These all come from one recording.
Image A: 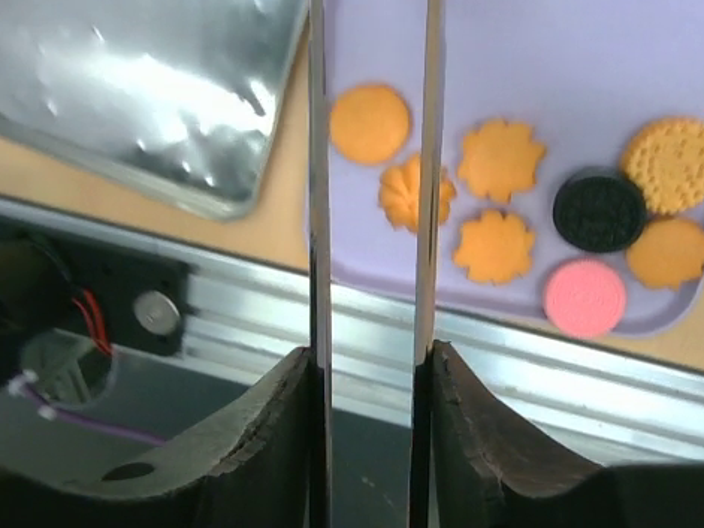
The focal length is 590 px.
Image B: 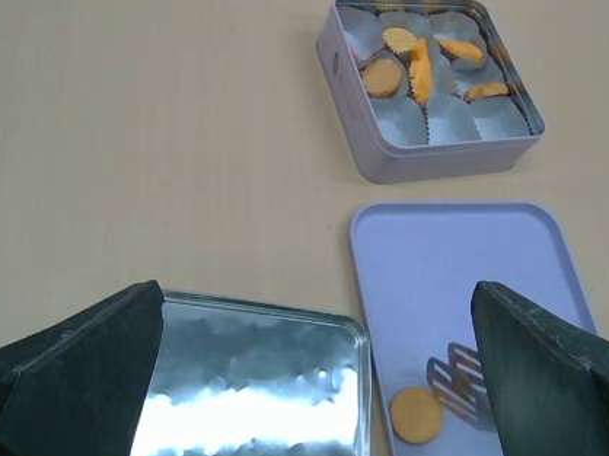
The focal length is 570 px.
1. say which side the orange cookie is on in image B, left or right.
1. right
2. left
1
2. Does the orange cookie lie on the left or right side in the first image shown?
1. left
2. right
2
